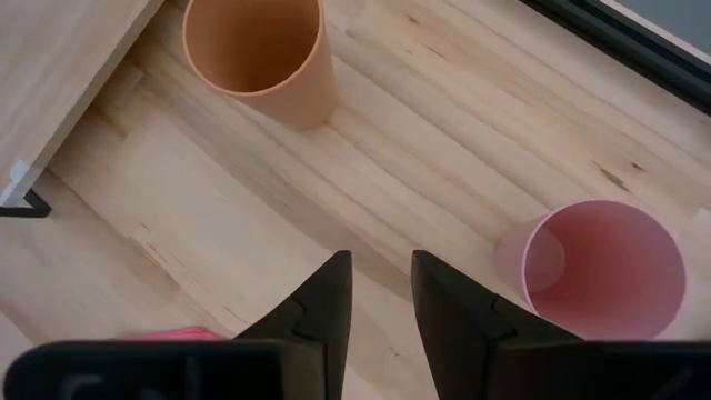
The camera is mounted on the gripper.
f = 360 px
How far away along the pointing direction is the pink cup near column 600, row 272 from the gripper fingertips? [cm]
12

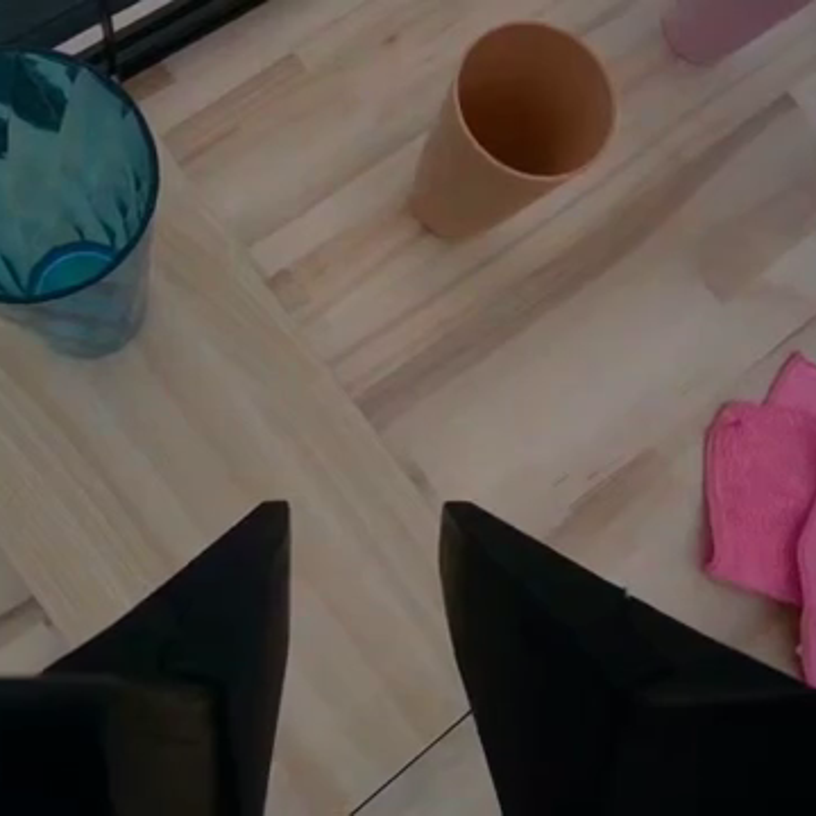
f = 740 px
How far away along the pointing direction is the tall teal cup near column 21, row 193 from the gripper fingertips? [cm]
23

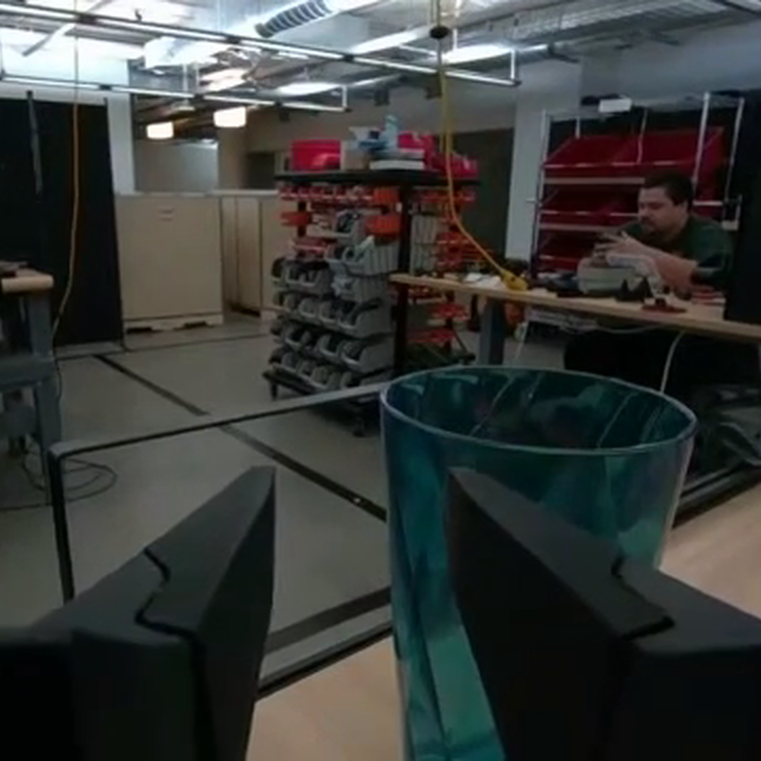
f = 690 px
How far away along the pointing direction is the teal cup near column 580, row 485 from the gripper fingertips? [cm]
5

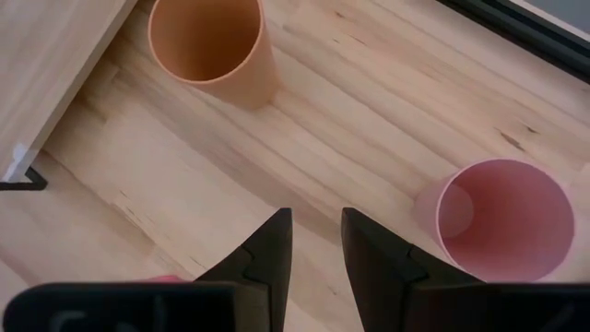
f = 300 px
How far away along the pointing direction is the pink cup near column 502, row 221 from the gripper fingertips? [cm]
12

